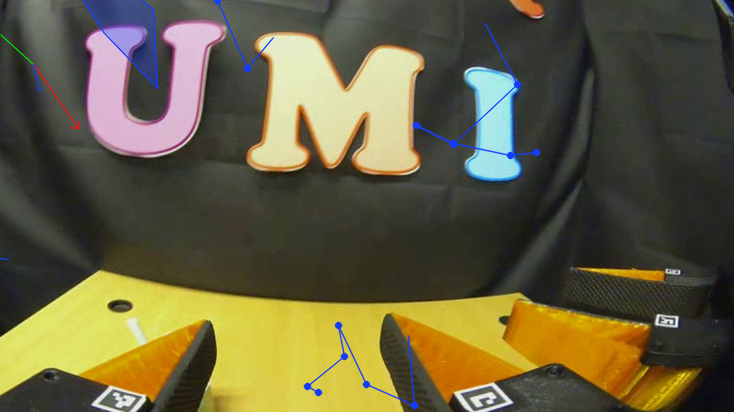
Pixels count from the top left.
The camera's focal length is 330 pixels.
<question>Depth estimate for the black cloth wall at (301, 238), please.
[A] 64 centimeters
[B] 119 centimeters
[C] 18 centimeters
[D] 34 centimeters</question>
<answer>A</answer>
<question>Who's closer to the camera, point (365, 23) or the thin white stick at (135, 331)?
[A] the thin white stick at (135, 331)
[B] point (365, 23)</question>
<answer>A</answer>
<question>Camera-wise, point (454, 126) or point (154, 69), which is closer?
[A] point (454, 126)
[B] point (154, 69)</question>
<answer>B</answer>
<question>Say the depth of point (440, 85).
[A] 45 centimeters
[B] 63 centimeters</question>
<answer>B</answer>
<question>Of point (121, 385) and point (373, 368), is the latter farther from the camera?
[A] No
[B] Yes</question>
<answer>B</answer>
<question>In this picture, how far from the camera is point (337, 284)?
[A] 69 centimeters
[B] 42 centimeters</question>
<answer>A</answer>
